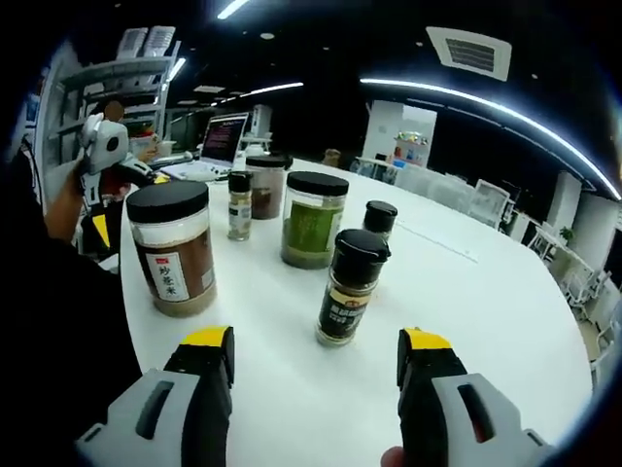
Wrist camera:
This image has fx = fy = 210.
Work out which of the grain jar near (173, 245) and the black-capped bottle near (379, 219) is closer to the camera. The grain jar, it seems.
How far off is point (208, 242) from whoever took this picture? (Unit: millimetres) I'd say 176 mm.
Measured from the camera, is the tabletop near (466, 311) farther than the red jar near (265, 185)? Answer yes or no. no
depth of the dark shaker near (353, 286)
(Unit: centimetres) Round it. Its depth is about 14 cm.
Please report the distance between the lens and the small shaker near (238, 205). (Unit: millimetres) I'd estimate 297 mm.
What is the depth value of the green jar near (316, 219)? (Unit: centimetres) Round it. 25 cm.
